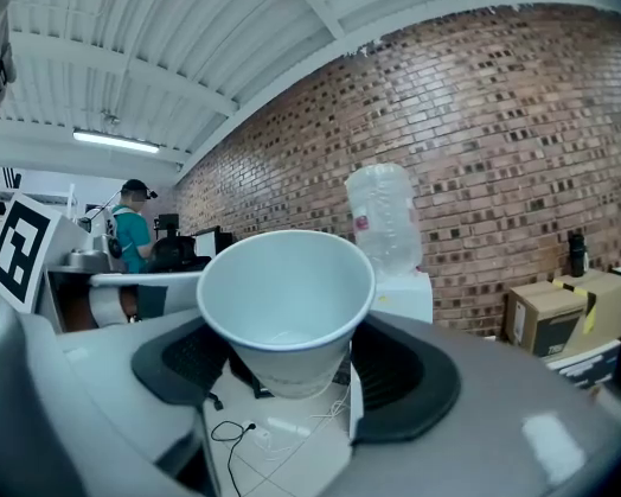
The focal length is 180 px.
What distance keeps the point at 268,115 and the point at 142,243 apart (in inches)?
61.51

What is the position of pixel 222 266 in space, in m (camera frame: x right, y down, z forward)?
(-0.041, 0.009, 0.078)

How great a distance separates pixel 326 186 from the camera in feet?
3.677

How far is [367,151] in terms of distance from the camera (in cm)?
95.3

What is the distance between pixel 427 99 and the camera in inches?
28.37

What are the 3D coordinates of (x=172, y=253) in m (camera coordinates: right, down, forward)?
(-0.703, 0.043, 0.770)

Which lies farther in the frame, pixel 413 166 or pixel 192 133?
pixel 192 133

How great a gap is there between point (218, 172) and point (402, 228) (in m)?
2.029

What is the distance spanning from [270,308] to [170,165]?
12.426 ft

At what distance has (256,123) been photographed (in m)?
1.440

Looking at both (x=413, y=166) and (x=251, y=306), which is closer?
(x=251, y=306)

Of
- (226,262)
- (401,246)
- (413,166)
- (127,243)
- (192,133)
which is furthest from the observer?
(192,133)

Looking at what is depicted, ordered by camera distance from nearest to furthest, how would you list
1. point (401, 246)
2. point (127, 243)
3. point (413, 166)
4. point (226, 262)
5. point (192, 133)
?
point (226, 262) → point (401, 246) → point (413, 166) → point (127, 243) → point (192, 133)

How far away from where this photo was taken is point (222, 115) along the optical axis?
5.803ft

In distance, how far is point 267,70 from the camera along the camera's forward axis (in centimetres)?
128.0

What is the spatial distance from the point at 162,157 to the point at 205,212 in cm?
151.1

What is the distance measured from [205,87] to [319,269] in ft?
7.813

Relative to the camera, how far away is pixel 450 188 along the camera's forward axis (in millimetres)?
753

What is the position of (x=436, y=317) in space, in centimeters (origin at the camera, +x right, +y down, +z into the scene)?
(66.0, 37.2, 83.8)

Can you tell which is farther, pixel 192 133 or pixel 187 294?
pixel 192 133

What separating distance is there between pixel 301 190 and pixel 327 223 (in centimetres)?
31.7

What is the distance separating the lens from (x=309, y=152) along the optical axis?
3.803 feet

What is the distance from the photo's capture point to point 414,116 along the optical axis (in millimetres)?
783
